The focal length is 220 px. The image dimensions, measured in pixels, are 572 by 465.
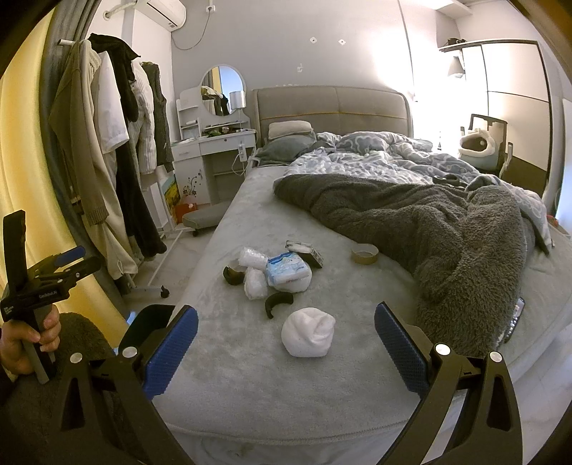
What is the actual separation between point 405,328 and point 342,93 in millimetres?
2107

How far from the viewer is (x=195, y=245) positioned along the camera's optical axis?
141.4 centimetres

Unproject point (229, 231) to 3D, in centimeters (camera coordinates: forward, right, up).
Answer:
(58.4, -15.4, 2.4)

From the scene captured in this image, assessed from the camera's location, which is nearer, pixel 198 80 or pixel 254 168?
pixel 254 168

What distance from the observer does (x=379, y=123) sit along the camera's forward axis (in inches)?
66.86

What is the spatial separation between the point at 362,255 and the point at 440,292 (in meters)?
0.227

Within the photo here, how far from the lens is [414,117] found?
1.732m

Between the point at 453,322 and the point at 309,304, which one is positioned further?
the point at 309,304

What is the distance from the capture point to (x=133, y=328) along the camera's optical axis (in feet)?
1.562

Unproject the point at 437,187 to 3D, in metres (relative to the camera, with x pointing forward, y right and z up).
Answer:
(0.446, 0.381, 0.132)

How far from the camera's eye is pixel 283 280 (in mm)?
324

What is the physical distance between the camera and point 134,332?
463 millimetres

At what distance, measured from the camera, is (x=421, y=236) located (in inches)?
11.59

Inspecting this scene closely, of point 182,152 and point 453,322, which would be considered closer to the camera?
point 453,322

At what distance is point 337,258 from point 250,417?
330mm

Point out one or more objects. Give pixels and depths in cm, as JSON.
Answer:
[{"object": "brown tape roll", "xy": [365, 254], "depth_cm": 41.2}, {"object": "dark grey blanket", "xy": [450, 247], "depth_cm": 22.2}]

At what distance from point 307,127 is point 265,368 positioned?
1600mm

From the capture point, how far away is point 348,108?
165.7 cm
